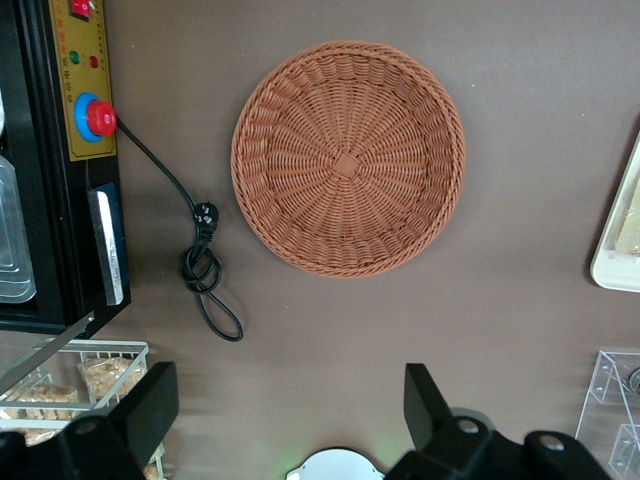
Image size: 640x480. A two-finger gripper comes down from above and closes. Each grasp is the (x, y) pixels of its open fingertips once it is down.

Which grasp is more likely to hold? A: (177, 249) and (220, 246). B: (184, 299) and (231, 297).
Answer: A

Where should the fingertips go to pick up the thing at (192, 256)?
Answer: [[179, 245], [218, 247]]

